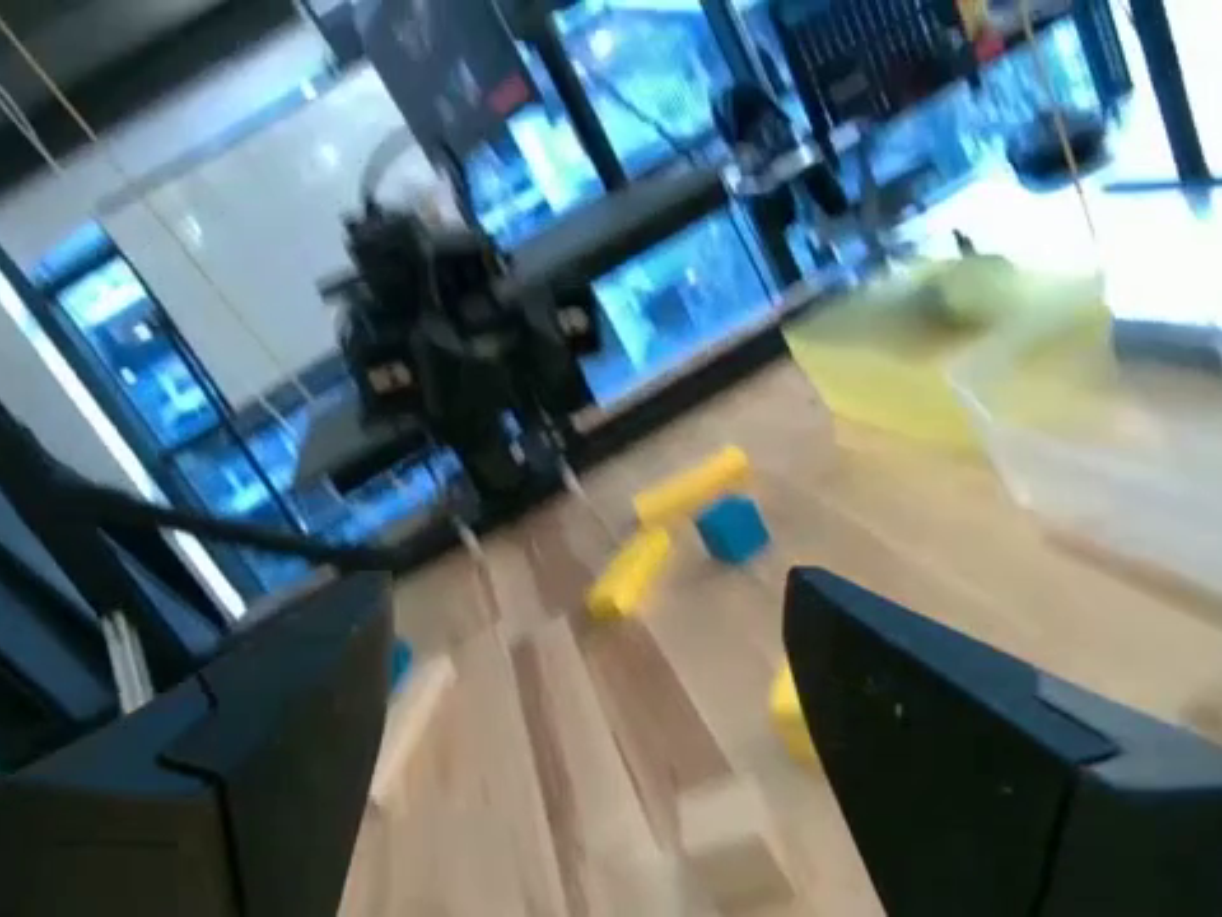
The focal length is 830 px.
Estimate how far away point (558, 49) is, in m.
1.371
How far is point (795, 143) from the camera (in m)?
2.598
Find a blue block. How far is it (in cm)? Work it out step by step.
Pixel: (734, 531)
Endpoints: (718, 500), (748, 560)
Apparent size = √((748 - 718)² + (560 - 500)²) = 67 px
Physical size ≈ 4.0 cm
Distance = focal length · physical size / apparent size = 830 · 4.0 / 67 = 49.6 cm
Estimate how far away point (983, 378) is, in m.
0.423
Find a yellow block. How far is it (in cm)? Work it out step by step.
Pixel: (726, 467)
Endpoints: (640, 516), (746, 460)
Apparent size = √((746 - 640)² + (516 - 460)²) = 120 px
Physical size ≈ 8.8 cm
Distance = focal length · physical size / apparent size = 830 · 8.8 / 120 = 60.9 cm
